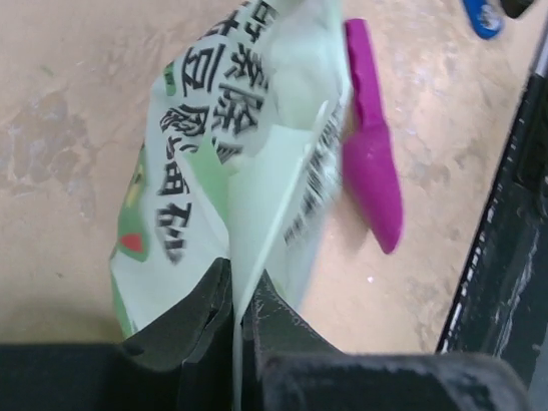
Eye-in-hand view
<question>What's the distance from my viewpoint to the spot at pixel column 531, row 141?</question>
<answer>Somewhere near 48.2 centimetres.</answer>
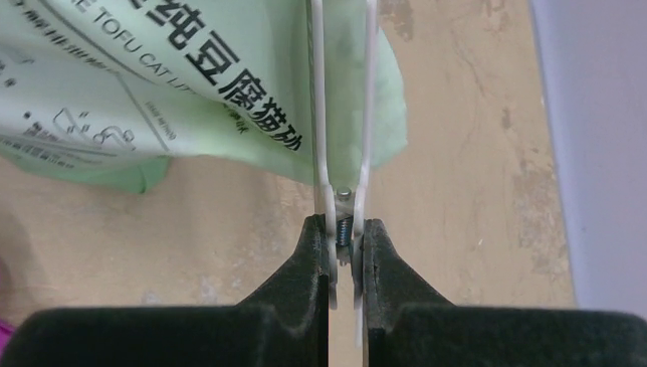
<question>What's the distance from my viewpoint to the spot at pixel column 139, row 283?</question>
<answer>Somewhere near 29.5 centimetres.</answer>
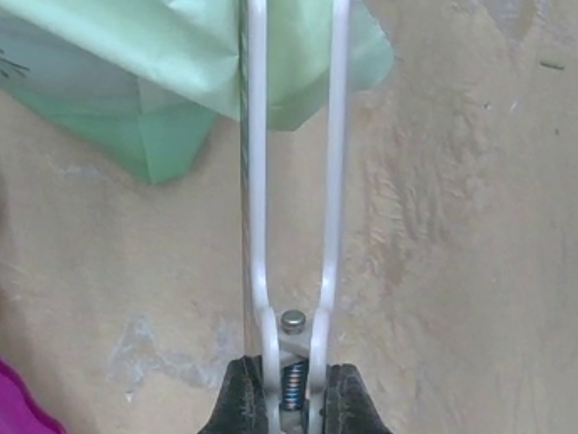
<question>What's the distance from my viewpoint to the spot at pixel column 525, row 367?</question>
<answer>Somewhere near 34.5 centimetres.</answer>
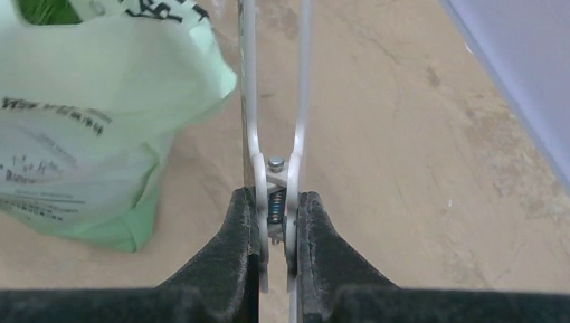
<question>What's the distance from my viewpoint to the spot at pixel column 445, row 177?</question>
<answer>Somewhere near 49.1 centimetres.</answer>
